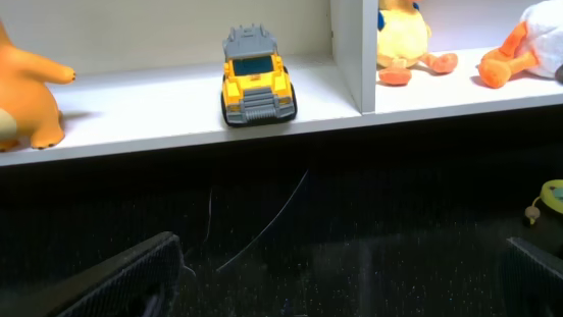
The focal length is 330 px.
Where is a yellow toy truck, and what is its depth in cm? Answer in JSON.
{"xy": [259, 101], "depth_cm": 26.6}
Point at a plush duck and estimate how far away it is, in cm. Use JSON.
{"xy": [556, 34], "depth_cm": 30.6}
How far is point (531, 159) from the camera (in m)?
0.39
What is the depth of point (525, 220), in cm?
31.1
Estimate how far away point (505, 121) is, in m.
0.47
